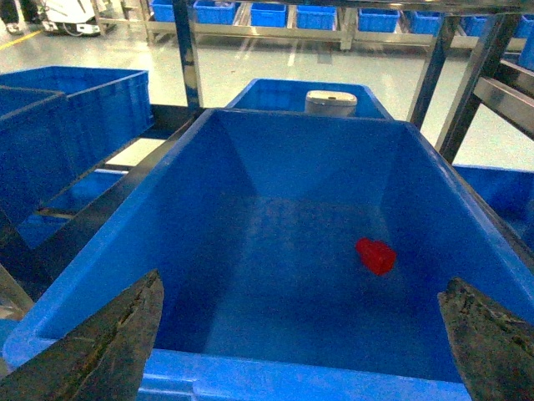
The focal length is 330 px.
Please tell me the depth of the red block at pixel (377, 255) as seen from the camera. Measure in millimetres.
486 mm.

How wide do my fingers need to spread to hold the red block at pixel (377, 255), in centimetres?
4.6 cm.

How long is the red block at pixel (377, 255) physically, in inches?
2.5 in.

